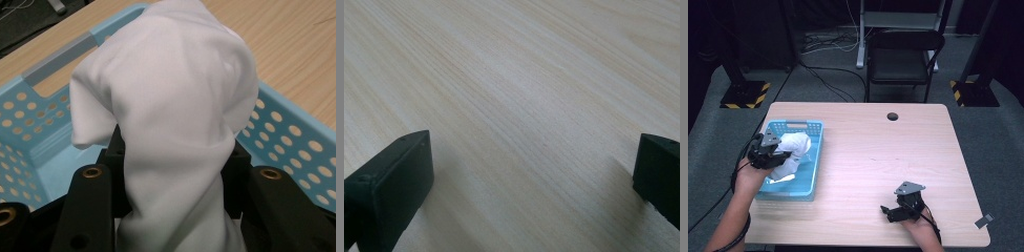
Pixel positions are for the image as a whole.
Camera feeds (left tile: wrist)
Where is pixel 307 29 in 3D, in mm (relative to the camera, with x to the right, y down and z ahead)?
(172, -120, 298)

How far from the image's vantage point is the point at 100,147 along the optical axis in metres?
0.252

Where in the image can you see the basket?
[293, 142]

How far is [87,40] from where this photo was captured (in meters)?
0.222

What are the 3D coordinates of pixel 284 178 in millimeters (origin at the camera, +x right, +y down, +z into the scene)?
(35, 16, 73)

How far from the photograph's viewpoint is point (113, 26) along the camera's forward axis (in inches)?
9.09

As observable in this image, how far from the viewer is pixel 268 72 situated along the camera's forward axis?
10.80 inches

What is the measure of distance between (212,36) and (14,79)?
21.1cm

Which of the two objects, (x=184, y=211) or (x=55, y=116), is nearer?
(x=184, y=211)

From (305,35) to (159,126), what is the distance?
0.305 m

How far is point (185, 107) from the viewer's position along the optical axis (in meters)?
0.068

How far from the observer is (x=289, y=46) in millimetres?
289

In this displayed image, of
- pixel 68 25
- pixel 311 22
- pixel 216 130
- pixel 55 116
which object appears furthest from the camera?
pixel 68 25

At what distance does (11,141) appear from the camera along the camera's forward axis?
233mm

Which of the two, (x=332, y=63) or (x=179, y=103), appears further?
(x=332, y=63)

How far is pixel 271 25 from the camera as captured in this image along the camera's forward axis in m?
0.309

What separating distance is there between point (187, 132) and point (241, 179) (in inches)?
1.12

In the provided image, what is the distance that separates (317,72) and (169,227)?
272 mm
